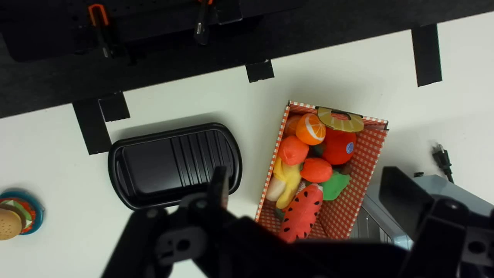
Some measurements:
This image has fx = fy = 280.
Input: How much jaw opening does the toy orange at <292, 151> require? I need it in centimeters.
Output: 5.0
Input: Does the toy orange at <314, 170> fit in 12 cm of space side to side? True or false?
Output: true
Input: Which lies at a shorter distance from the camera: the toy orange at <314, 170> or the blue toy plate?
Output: toy orange
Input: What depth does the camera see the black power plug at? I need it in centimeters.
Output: 57.6
